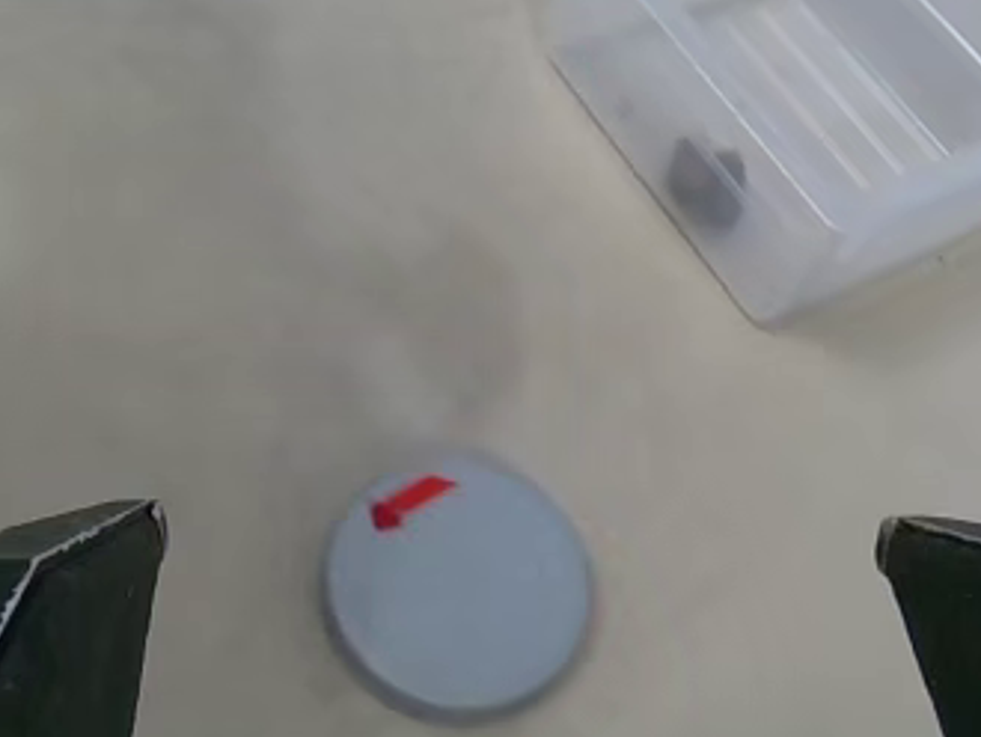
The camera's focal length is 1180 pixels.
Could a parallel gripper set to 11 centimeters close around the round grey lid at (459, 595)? yep
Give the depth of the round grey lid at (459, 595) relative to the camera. approximately 21 centimeters
